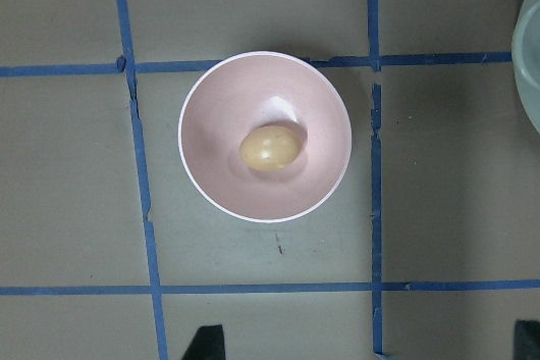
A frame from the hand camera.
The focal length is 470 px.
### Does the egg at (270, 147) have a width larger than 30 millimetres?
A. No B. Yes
B. Yes

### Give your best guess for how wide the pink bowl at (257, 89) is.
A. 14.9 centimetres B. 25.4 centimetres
A. 14.9 centimetres

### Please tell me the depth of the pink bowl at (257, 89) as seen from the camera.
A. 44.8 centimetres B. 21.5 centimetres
A. 44.8 centimetres

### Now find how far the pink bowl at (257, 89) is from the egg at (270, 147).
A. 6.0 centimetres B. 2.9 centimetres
A. 6.0 centimetres

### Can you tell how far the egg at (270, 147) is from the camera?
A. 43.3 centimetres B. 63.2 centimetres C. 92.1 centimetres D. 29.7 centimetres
A. 43.3 centimetres

